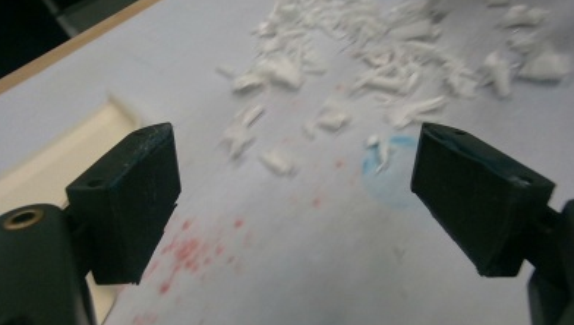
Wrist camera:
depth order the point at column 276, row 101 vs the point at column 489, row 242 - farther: point at column 276, row 101
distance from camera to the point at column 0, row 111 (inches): 12.3
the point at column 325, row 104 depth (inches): 8.9
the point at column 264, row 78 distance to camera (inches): 10.0
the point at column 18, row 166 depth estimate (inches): 9.8
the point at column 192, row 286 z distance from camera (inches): 6.4
